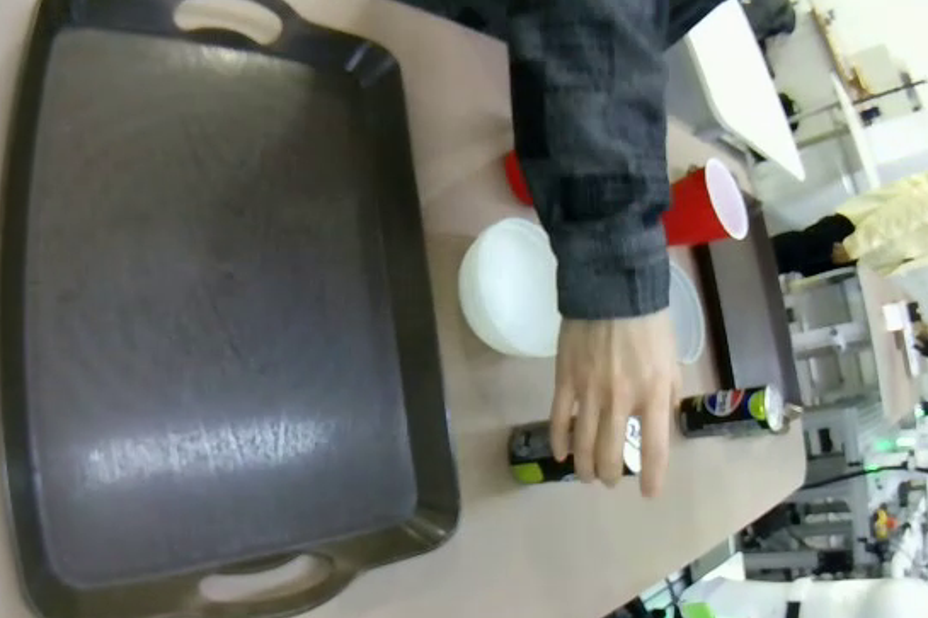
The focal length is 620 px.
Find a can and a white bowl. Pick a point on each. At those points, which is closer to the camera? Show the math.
Can: pixel (738, 412), depth: about 61.2 cm
White bowl: pixel (509, 264), depth: about 49.0 cm
Compare the depths: 49.0 < 61.2
Closer: white bowl
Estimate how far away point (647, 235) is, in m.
0.367
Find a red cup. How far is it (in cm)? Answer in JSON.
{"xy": [707, 210], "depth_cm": 59.4}
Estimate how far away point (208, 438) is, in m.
0.341
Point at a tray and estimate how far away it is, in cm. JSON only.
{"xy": [223, 389], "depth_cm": 35.1}
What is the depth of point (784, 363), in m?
0.874
